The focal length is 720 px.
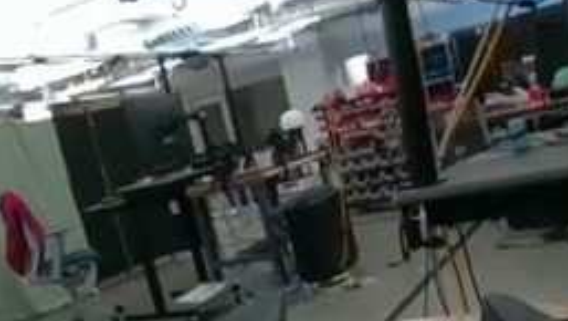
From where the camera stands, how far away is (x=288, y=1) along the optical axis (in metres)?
5.593

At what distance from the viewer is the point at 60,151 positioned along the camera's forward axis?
517.5 centimetres

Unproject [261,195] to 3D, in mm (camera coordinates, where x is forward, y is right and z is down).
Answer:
(4645, -136, 233)

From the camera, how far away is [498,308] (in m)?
0.096

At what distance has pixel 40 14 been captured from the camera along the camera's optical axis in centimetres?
555.1

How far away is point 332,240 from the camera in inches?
172.62

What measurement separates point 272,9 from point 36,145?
2.018 m

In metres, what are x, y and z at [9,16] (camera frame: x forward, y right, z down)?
(5.505, -2.041, -1.068)

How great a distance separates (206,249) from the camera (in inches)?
180.92

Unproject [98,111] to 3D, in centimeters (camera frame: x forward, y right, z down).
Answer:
(525.5, -132.9, -34.4)

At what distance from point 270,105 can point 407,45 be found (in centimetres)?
417.4

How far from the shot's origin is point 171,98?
5339 millimetres

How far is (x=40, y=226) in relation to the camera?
510.1 cm

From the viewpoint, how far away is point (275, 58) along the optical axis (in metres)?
5.409

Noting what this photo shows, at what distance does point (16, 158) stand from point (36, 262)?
741mm
